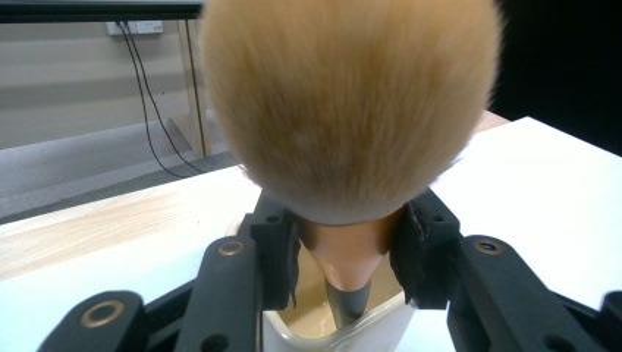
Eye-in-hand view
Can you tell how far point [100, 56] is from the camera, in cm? Estimated at 105.5cm.
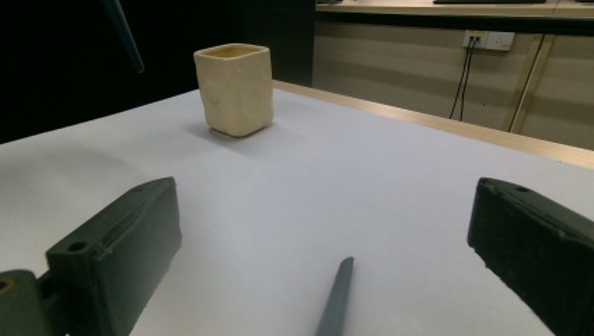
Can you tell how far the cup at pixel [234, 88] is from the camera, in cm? Estimated at 38.2cm.
